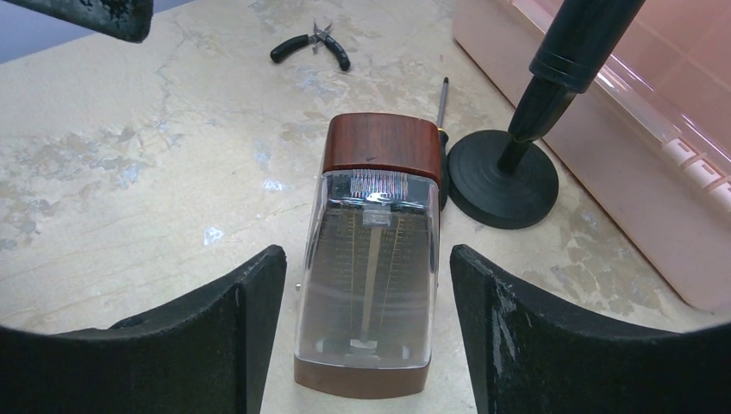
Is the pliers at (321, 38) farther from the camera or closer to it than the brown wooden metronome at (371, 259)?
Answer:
farther
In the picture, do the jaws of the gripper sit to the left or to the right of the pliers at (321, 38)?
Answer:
right
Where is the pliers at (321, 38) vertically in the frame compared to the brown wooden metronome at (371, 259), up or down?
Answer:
up
